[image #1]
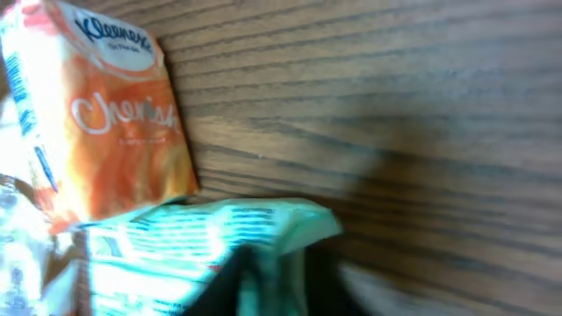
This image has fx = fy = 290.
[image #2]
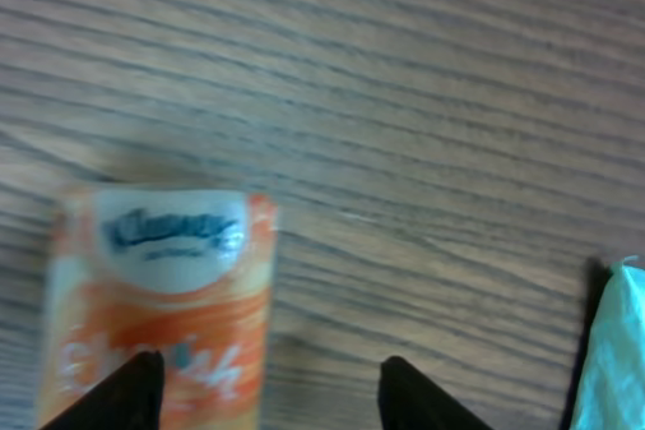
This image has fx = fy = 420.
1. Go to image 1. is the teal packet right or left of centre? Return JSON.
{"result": "left"}
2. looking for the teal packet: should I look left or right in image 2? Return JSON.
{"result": "right"}
